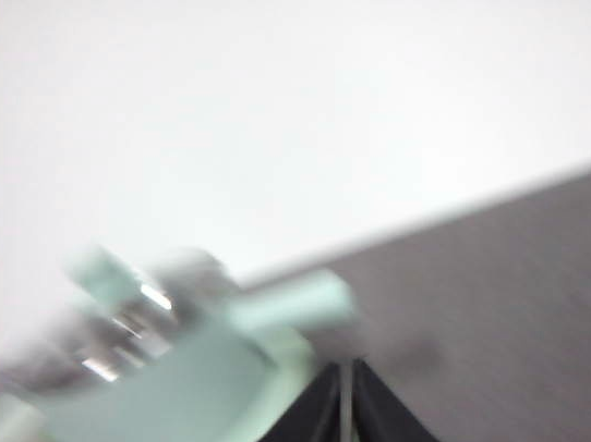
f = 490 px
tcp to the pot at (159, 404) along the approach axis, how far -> Along the tool axis, the pot at (159, 404) sits beyond the tool tip by 0.148 m.
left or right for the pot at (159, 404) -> Relative to my fingers, the pot at (159, 404) is on my left.
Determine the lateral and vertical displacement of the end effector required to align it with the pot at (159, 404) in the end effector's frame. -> The alignment correction needed for the pot at (159, 404) in gripper coordinates is 0.114 m left and 0.122 m down.
